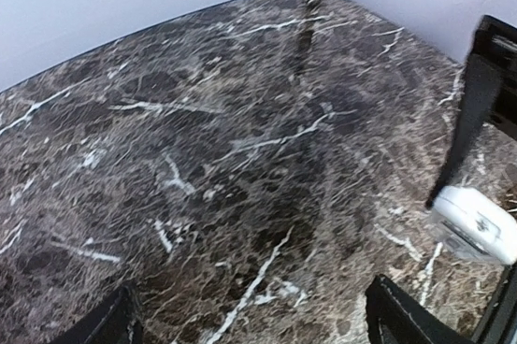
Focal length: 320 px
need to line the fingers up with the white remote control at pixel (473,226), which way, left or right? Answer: right
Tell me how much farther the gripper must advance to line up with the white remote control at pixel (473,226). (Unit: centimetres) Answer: 1.8
